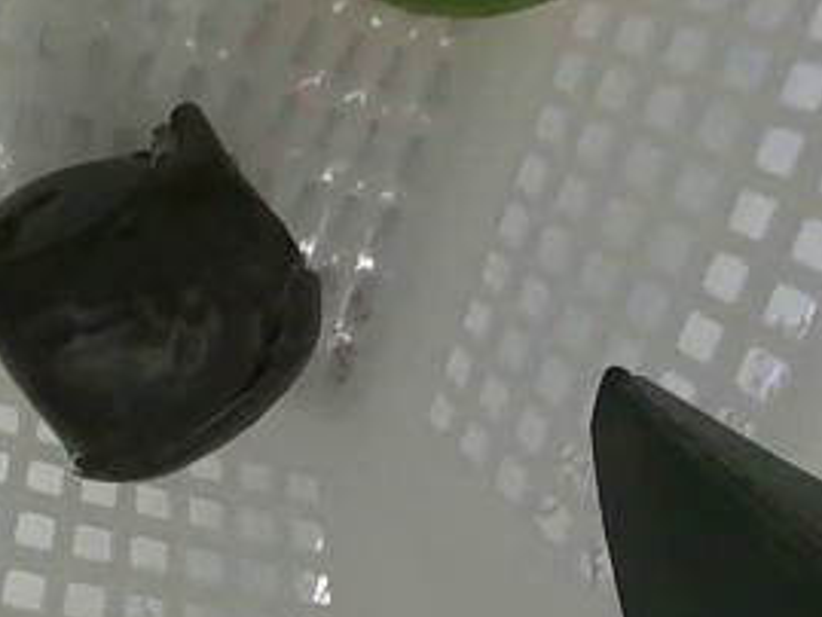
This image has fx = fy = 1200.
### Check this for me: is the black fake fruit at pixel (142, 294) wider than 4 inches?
no

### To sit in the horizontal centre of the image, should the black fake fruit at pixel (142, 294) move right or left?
right

